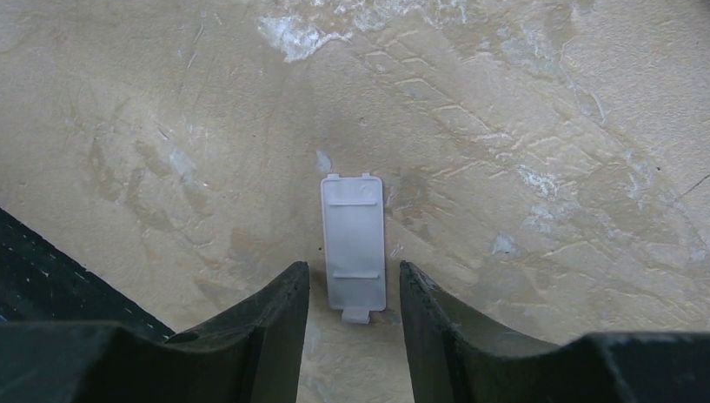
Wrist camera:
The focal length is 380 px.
Q1. So how far away from us is the spot at pixel (593, 285) in this picture? Reply in plain English.
A1. The estimated depth of the spot at pixel (593, 285) from the camera is 0.141 m.

Q2. What's the camera depth reading for the spot at pixel (227, 256)? Reply in plain English.
A2. The z-distance from the camera to the spot at pixel (227, 256) is 0.164 m.

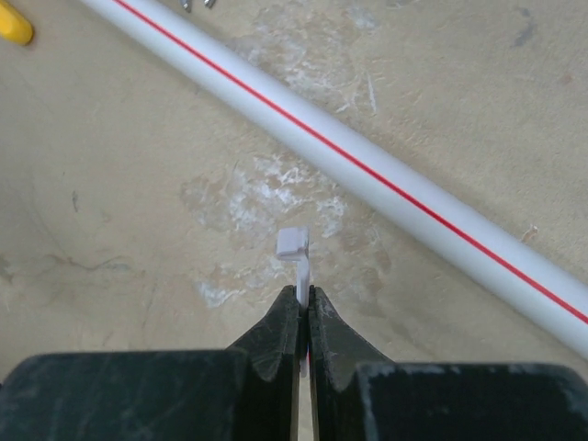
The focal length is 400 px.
Q3. So how far away from us is the spot at pixel (116, 264) in this picture? Reply in plain English.
A3. The estimated depth of the spot at pixel (116, 264) from the camera is 0.250 m.

Q4. What's the camera depth reading for the spot at pixel (35, 92)? Reply in plain English.
A4. The z-distance from the camera to the spot at pixel (35, 92) is 0.272 m.

